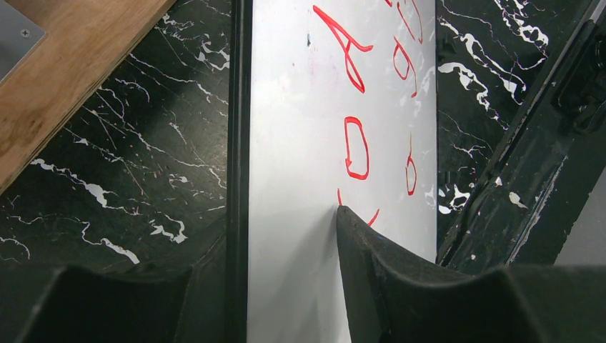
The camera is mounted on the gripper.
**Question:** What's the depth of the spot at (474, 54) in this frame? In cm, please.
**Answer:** That's 37.2 cm.

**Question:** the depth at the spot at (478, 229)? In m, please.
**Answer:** It's roughly 0.365 m from the lens.

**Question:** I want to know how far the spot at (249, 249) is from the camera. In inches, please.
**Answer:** Its depth is about 4.0 in.

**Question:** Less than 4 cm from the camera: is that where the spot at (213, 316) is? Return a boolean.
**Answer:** False

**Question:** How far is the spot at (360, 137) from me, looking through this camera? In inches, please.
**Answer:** Around 6.7 in.

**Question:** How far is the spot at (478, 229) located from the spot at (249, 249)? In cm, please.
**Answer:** 35.3 cm or so.

